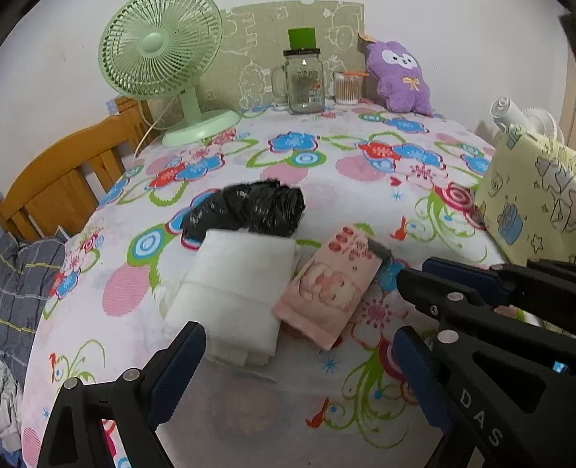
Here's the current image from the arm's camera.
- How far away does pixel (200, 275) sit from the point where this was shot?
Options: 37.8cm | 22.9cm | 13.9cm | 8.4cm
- 13.9cm
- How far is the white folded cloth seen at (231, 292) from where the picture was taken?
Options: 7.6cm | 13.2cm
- 13.2cm
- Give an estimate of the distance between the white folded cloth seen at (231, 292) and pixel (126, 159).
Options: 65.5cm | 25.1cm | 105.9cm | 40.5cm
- 65.5cm
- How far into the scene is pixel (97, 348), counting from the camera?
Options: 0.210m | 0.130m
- 0.130m
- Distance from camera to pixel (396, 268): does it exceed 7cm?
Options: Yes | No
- Yes
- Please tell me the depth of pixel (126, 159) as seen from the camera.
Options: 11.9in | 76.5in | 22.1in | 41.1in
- 22.1in
